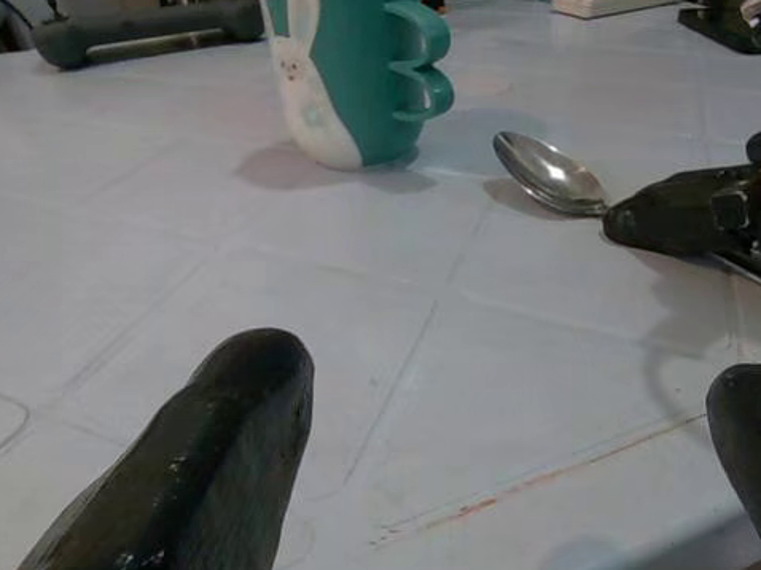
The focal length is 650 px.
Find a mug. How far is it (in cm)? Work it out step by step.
Position in the image: (351, 59)
Edge pixels: (276, 77), (449, 45)
Span in the image = sqrt((449 - 276)^2 + (77 - 45)^2) = 176 px
True span ≈ 9.0 cm
Distance from the camera = focal length * true span / span in the image = 650 * 9.0 / 176 = 33.2 cm
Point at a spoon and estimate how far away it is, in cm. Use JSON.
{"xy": [550, 172], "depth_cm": 31.7}
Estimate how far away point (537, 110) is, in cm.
43.7
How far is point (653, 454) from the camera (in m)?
0.20
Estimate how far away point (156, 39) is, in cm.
60.5
